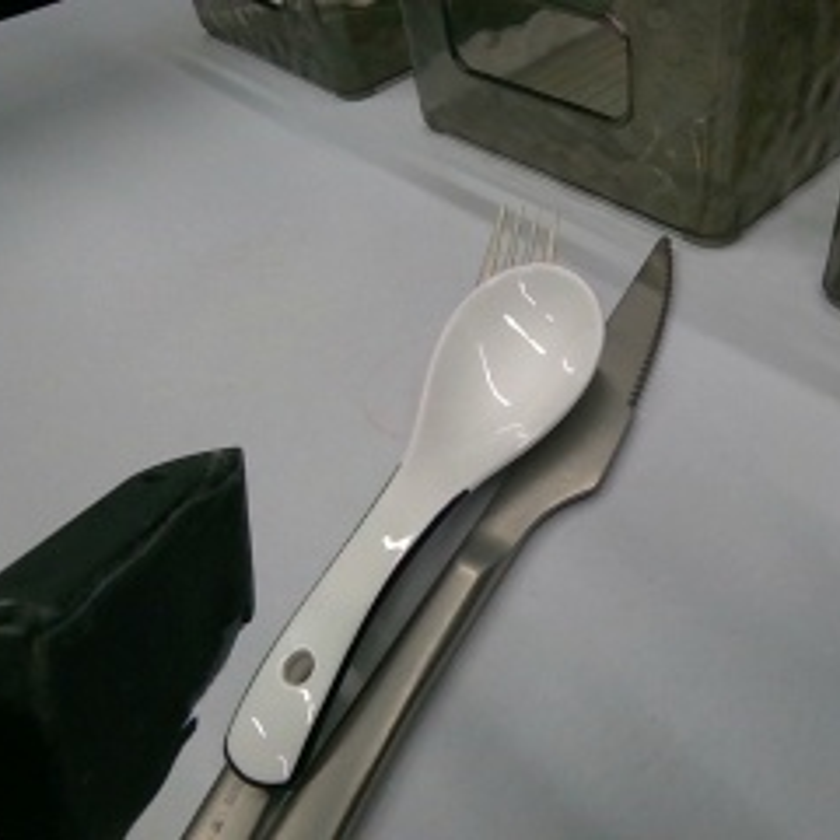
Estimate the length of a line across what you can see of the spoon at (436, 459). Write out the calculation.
True size ≈ 13.0 cm
Opposite edges: (228, 733), (576, 276)
Size in the image = √((576 − 228)² + (733 − 276)²) = 574 px
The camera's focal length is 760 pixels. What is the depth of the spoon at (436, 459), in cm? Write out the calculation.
Distance from the camera = focal length × true size ÷ size in the image = 760 × 13.0 ÷ 574 = 17.2 cm
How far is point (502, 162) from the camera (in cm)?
28.4
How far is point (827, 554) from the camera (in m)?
0.160
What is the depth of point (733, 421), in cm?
18.8
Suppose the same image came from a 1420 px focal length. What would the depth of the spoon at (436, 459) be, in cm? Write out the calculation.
Distance from the camera = focal length × true size ÷ size in the image = 1420 × 13.0 ÷ 574 = 32.2 cm
